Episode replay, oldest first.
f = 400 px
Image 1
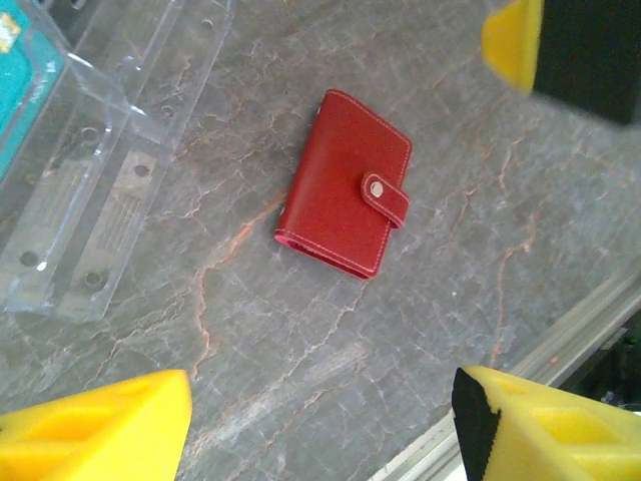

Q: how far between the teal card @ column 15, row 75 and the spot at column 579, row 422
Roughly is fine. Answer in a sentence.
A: From the teal card @ column 15, row 75 to the spot at column 579, row 422 it is 0.19m.
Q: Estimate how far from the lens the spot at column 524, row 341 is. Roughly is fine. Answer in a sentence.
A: The photo places the spot at column 524, row 341 at a depth of 0.33m.
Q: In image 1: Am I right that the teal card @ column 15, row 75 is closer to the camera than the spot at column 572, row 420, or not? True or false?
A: false
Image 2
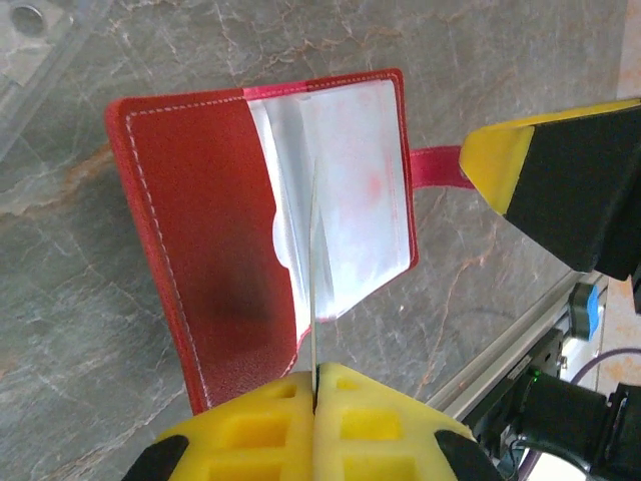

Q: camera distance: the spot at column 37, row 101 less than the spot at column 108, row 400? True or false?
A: true
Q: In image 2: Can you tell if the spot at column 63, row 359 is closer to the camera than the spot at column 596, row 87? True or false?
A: true
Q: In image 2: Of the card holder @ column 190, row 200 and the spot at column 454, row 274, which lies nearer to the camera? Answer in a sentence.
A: Of the card holder @ column 190, row 200 and the spot at column 454, row 274, the one in front from the camera's view is the card holder @ column 190, row 200.
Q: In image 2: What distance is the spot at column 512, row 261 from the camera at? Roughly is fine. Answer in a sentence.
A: From the lens, the spot at column 512, row 261 is about 0.33m away.
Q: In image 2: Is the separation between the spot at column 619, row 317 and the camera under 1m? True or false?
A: true
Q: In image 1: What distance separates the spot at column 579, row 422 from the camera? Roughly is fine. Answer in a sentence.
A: From the lens, the spot at column 579, row 422 is about 0.07m away.
